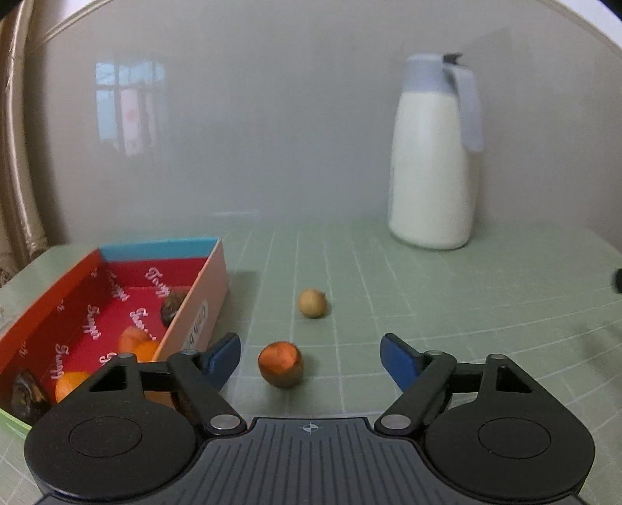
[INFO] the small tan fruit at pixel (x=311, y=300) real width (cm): 2.7
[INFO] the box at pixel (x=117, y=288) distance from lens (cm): 30.9
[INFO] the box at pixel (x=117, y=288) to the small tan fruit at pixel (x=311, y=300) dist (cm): 25.1
